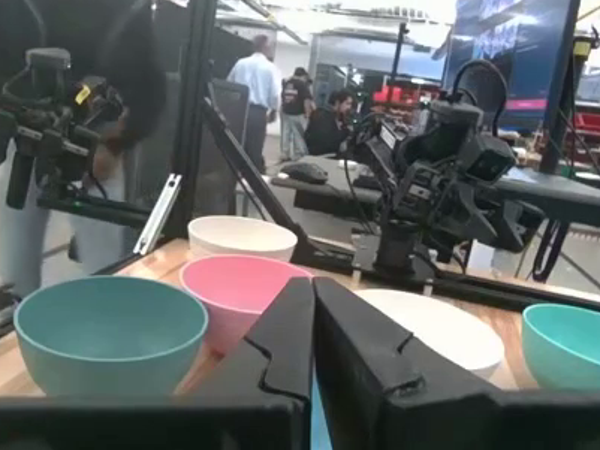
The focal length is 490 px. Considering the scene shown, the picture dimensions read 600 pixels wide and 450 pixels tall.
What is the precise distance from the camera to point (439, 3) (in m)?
4.099

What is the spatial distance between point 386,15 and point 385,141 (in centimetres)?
374.0

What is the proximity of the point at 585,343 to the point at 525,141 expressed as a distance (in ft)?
2.131

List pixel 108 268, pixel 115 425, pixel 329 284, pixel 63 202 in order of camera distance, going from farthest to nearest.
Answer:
pixel 63 202, pixel 108 268, pixel 329 284, pixel 115 425

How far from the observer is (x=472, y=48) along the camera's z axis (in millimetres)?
1292

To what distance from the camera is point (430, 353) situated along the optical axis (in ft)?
0.233

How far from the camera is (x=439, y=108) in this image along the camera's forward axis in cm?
62.0

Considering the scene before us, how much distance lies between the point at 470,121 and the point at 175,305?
1.392ft

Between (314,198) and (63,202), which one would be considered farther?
(314,198)

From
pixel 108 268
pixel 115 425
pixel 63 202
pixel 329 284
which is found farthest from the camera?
pixel 63 202

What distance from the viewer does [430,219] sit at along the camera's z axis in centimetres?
59.2

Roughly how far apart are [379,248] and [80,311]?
1.568 feet

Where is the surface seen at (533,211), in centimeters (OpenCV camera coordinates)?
(27.8, -1.7, 60.2)

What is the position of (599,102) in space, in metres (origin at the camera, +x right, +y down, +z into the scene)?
(2.712, -1.122, 4.577)

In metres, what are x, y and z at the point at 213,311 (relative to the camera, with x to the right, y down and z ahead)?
(-0.081, 0.080, 0.448)

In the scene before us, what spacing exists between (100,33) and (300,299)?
0.889 meters

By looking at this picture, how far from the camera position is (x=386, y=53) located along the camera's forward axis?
167.10 inches

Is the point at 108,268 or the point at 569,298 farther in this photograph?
the point at 569,298

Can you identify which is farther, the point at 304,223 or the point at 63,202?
the point at 304,223

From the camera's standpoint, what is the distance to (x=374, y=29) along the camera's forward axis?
4.203m

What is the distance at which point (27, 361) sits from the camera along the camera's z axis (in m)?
0.331

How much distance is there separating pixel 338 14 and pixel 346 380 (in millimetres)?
4516

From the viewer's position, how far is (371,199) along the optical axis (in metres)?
1.101
